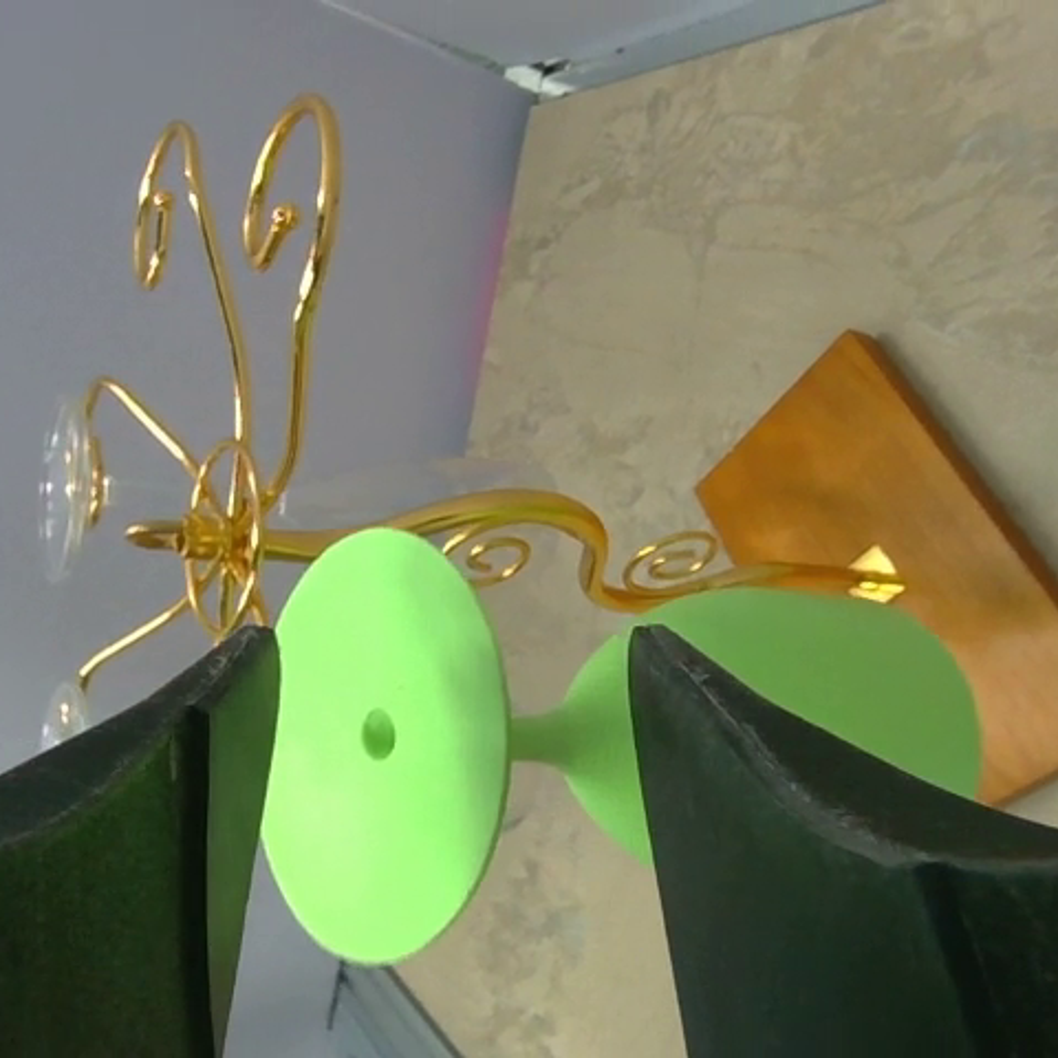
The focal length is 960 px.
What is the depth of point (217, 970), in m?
0.111
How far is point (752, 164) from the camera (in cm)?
53.8
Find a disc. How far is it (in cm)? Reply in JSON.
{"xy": [389, 761], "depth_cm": 16.9}
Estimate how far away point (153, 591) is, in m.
0.695
